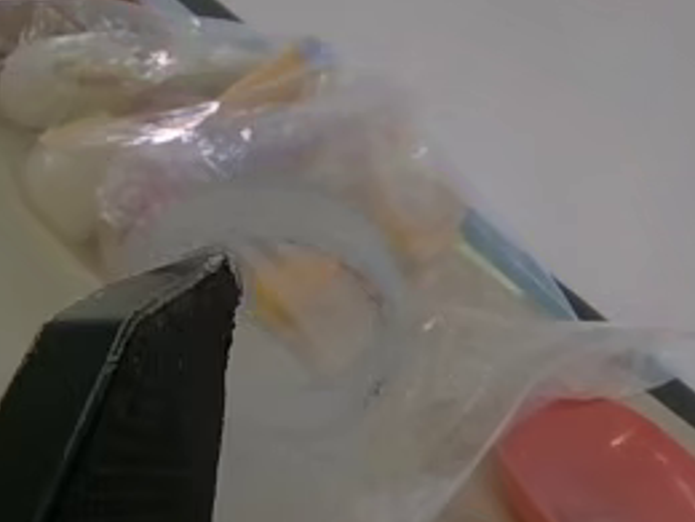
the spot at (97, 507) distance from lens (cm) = 6.9
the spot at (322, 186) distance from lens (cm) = 58.3
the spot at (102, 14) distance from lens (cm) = 58.4
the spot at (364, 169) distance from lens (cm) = 61.5
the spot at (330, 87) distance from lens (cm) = 63.9
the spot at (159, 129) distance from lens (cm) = 54.6
